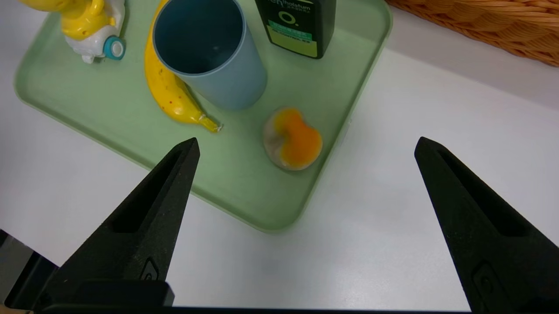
the spot at (512, 62) camera range: 27.9 centimeters
the spot at (379, 168) depth: 28.1 centimeters
larger camera distance the spot at (482, 211) or the spot at (296, 261): the spot at (296, 261)
the spot at (346, 210) camera range: 27.9 centimeters
the spot at (217, 228) camera depth: 29.2 centimeters
the spot at (195, 95) camera depth: 31.3 centimeters
distance the spot at (346, 210) to the spot at (482, 211): 20.5 centimeters
